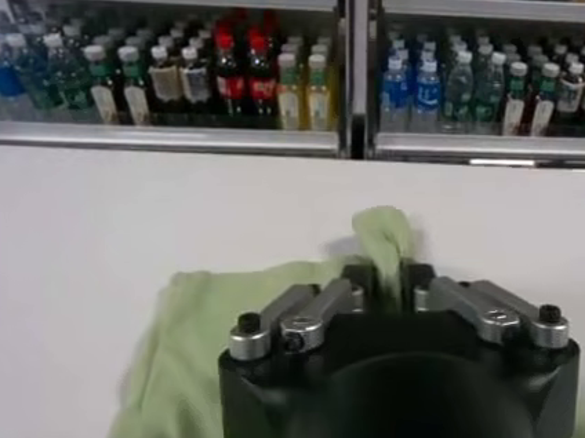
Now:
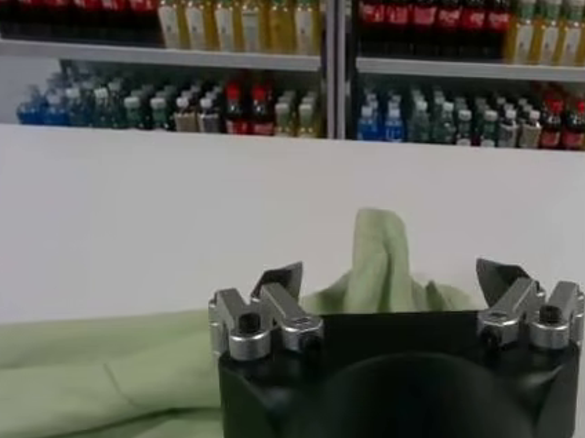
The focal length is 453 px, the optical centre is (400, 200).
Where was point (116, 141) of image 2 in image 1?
out of view
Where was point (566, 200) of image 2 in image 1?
out of view
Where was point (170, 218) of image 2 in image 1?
out of view
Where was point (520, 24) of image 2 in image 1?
out of view
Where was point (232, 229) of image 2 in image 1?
out of view
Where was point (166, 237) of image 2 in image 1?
out of view
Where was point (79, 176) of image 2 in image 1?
out of view
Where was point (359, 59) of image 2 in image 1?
out of view
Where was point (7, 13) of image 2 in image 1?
out of view
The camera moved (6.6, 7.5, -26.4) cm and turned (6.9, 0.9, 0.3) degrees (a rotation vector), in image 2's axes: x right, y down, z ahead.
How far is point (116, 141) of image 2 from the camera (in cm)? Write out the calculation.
Match in image 1: out of view, so can't triangulate
Estimated depth: about 49.5 cm
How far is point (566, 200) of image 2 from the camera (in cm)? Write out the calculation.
Match in image 1: out of view, so can't triangulate
Estimated depth: about 43.0 cm
